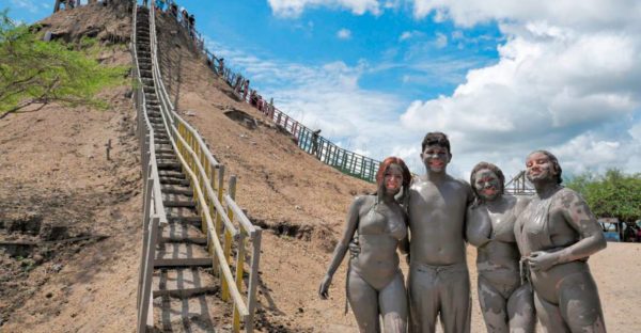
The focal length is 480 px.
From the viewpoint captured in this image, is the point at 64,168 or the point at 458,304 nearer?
the point at 458,304

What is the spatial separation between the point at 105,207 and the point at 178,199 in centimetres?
237

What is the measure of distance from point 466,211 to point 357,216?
2.45ft

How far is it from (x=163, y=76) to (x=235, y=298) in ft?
58.2

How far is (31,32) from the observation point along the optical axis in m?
9.99

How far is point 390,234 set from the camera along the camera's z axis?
325 cm

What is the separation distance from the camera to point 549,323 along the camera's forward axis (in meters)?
2.73

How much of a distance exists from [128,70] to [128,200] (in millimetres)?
11117

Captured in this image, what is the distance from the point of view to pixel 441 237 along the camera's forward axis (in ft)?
10.4

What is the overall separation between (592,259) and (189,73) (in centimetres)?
1794

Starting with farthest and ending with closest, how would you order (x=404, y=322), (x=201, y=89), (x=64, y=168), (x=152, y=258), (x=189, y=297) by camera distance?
1. (x=201, y=89)
2. (x=64, y=168)
3. (x=189, y=297)
4. (x=152, y=258)
5. (x=404, y=322)

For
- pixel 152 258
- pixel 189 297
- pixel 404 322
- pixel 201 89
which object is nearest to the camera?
pixel 404 322

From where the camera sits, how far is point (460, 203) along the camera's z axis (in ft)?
10.6

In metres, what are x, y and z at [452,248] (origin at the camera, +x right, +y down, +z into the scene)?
(0.87, 0.54, 3.14)

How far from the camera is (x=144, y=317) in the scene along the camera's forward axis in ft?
13.0

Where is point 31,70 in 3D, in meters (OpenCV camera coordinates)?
(-5.99, -1.98, 9.87)

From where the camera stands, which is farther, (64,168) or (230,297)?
(64,168)

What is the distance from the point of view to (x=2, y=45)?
9.01 metres

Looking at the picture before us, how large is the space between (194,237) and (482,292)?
13.9 feet

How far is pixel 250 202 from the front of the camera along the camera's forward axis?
32.5ft

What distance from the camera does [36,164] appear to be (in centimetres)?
1171

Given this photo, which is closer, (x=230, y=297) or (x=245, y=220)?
(x=245, y=220)

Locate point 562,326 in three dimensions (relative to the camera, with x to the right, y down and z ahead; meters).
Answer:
(1.38, 0.91, 2.71)
